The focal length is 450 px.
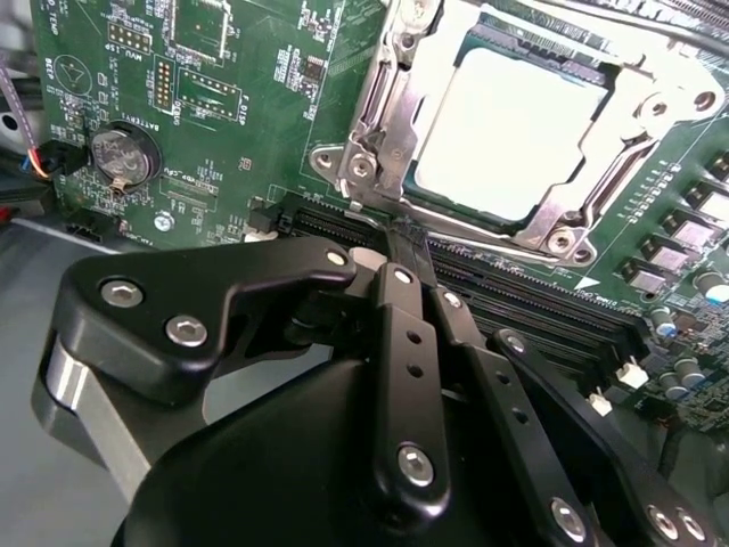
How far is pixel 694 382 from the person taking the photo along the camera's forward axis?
0.570 feet

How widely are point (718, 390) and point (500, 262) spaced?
11.4 centimetres

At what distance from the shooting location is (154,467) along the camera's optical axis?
59mm

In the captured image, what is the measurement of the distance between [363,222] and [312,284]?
58 mm

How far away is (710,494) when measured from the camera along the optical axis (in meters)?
0.180

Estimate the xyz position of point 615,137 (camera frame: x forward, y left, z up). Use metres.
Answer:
(0.126, -0.071, 0.037)

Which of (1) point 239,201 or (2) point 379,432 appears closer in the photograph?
(2) point 379,432

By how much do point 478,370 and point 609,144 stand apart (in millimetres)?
79

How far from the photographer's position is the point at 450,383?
105mm

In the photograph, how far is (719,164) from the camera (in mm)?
130

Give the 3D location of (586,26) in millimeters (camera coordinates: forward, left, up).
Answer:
(113, -57, 62)

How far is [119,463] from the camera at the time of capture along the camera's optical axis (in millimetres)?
66

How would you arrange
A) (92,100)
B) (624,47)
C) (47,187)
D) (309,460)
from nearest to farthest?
(309,460) < (624,47) < (92,100) < (47,187)

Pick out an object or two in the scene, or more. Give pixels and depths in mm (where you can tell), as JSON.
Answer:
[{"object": "cut-out window", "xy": [507, 135]}, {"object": "green circuit board", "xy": [229, 114], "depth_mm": 144}, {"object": "round silver coin battery", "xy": [123, 155], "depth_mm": 151}]

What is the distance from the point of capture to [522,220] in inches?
5.72

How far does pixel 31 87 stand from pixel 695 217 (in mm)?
229

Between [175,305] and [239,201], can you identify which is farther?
[239,201]

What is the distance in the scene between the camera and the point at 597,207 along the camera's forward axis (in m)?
0.140
